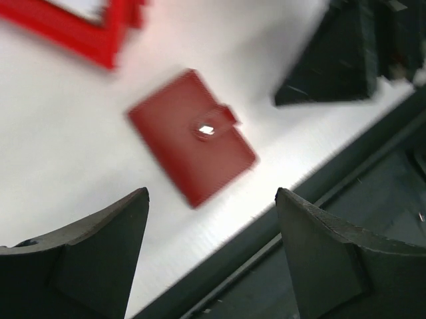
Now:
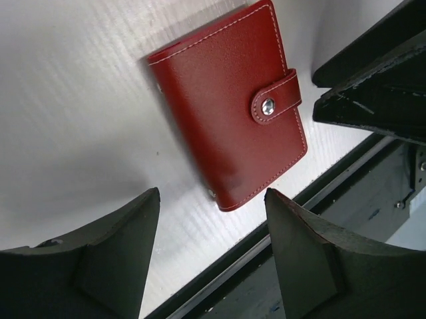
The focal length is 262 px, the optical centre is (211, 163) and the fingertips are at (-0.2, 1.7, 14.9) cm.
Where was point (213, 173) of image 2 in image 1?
[180, 180]
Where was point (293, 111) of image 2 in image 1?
[231, 130]
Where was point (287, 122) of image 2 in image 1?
[229, 138]
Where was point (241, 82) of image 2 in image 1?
[183, 116]
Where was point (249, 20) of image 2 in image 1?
[182, 82]
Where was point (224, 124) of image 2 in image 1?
[177, 144]
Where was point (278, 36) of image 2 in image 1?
[204, 88]
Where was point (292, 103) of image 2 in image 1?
[229, 125]
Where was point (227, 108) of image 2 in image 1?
[177, 133]
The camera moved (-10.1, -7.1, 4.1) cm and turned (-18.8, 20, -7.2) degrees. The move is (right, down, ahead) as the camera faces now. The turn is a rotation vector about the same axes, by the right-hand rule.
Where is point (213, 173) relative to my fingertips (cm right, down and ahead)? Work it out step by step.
Match in image 1: (180, 180)
Lens distortion: small
Without the rotation = (180, 180) rotated by (18.8, -20, 7.2) degrees = (79, 77)
Shift in x = 79 - 213 = -134 px
Pixels from centre = 79 - 211 = -132 px
Depth = (focal length * move right - pixels from centre * move ahead) / shift = (262 * (-10.1) - (-132) * 4.1) / (-134) = (-2646.2 - (-541.2)) / (-134) = -2105 / (-134) = 15.7 cm
Right of the camera = (x - centre x) * depth / focal length = (213 - 211) * 15.7 / 262 = 0.1 cm
Down from the camera = (y - centre y) * depth / focal length = (173 - 163) * 15.7 / 262 = 0.6 cm
From the fingertips = (right, down, depth) - fingertips = (0.1, 0.6, 15.7) - (-0.2, 1.7, 14.9) = (0.3, -1.1, 0.8) cm
Between the fingers? maybe
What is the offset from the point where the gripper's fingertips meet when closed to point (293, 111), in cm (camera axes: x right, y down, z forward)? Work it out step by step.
Match in image 1: (231, 130)
Lens distortion: small
Without the rotation = (231, 130) rotated by (18.8, -20, 7.2) degrees = (145, 29)
Shift in x = 145 - 293 = -148 px
Pixels from centre = 145 - 211 = -66 px
Depth = (focal length * move right - pixels from centre * move ahead) / shift = (262 * (-10.1) - (-66) * 4.1) / (-148) = (-2646.2 - (-270.6)) / (-148) = -2375.6 / (-148) = 16.1 cm
Right of the camera = (x - centre x) * depth / focal length = (293 - 211) * 16.1 / 262 = 5.0 cm
Down from the camera = (y - centre y) * depth / focal length = (111 - 163) * 16.1 / 262 = -3.2 cm
From the fingertips = (right, down, depth) - fingertips = (5.0, -3.2, 16.1) - (-0.2, 1.7, 14.9) = (5.2, -4.9, 1.2) cm
Between the fingers? no
